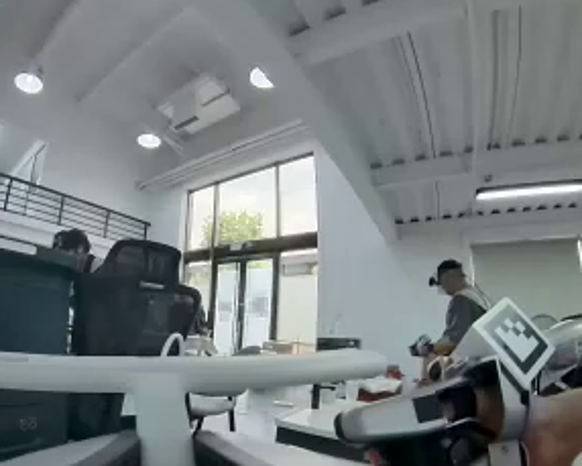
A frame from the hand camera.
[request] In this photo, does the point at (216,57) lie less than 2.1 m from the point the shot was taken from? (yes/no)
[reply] No.
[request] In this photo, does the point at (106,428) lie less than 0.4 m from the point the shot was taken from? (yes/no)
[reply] No.
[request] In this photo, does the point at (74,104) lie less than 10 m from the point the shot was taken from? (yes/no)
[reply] Yes.
